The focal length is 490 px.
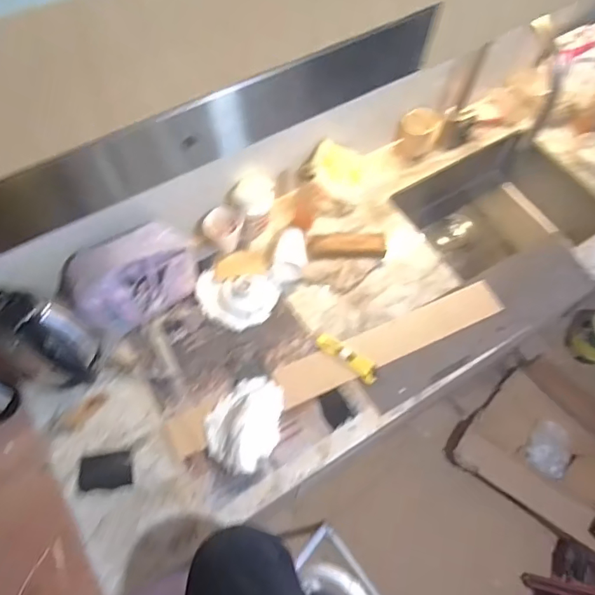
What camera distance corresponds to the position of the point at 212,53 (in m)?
0.39

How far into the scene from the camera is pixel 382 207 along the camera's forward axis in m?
1.18

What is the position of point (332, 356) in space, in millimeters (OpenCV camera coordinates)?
(73, 123, 1001)

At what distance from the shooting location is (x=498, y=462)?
168.5 centimetres

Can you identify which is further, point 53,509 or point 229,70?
point 53,509

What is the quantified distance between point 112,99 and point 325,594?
0.97 metres

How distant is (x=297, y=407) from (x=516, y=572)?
3.799 ft

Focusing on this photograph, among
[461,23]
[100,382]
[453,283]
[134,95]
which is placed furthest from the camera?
[453,283]

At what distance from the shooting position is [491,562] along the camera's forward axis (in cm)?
159.9

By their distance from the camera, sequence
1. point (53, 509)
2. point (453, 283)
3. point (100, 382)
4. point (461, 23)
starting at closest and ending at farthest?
1. point (461, 23)
2. point (53, 509)
3. point (100, 382)
4. point (453, 283)

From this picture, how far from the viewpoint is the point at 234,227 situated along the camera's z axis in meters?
1.04

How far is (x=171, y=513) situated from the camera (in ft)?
2.84

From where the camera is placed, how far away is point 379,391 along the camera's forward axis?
971 millimetres

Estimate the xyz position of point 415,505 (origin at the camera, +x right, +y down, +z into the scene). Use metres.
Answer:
(0.417, 0.735, 1.717)

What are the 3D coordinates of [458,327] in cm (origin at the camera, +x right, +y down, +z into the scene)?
(34.9, 6.5, 105.1)

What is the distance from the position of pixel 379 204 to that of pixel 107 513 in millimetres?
872

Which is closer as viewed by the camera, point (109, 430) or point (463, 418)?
point (109, 430)

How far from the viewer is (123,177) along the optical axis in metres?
0.45

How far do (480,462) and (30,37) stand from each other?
1741 millimetres

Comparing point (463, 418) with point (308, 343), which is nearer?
point (308, 343)

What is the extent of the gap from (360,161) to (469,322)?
1.449ft

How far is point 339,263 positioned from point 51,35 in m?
0.82

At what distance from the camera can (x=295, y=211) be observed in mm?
1129
